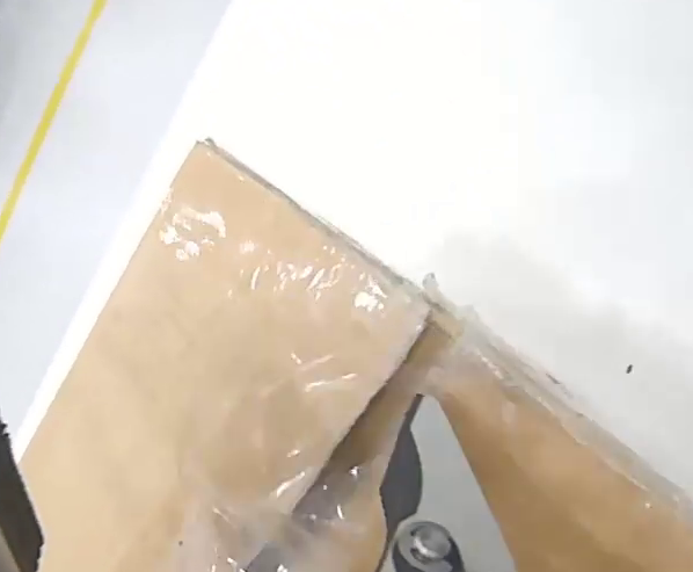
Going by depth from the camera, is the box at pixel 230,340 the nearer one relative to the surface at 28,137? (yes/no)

yes

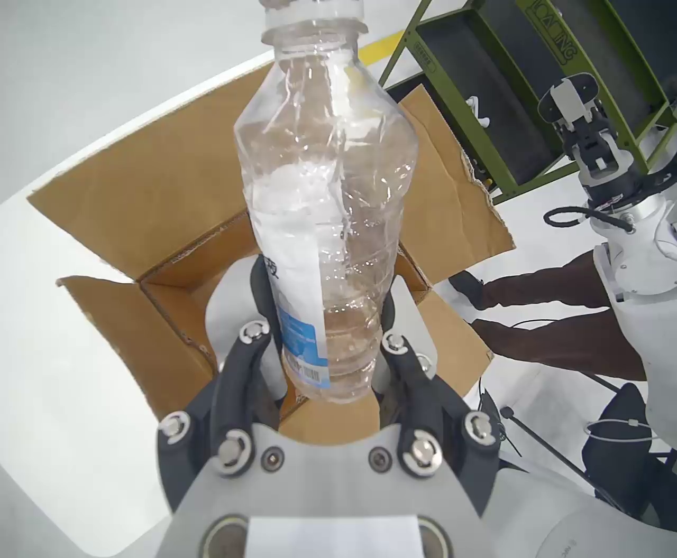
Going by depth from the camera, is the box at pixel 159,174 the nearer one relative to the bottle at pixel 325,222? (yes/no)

no

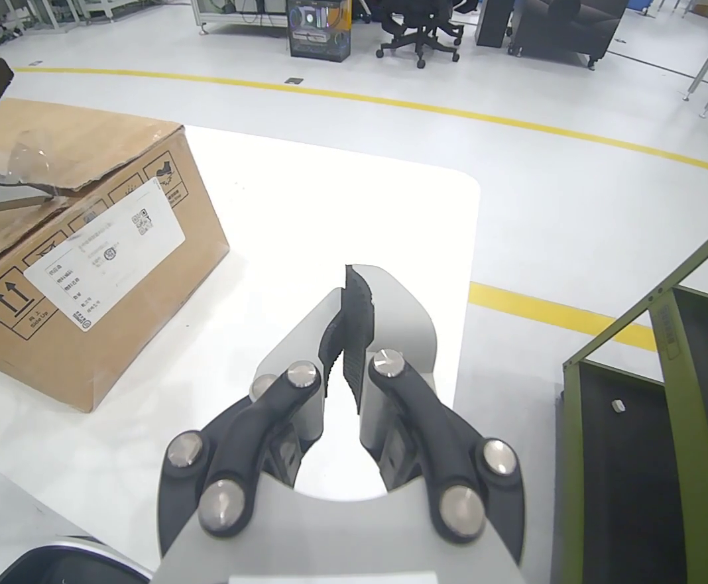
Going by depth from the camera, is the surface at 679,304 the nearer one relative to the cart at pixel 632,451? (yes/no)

yes

